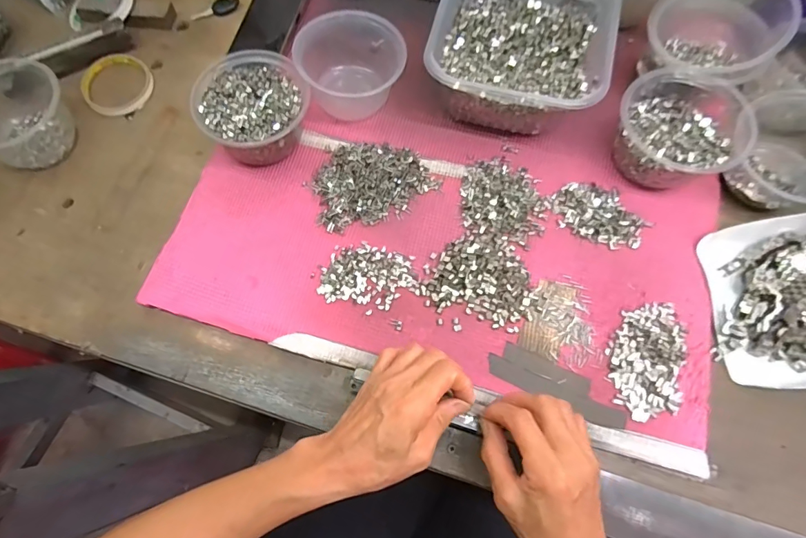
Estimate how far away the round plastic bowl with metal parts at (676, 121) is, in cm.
42.9
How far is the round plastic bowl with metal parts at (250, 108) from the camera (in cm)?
45.6
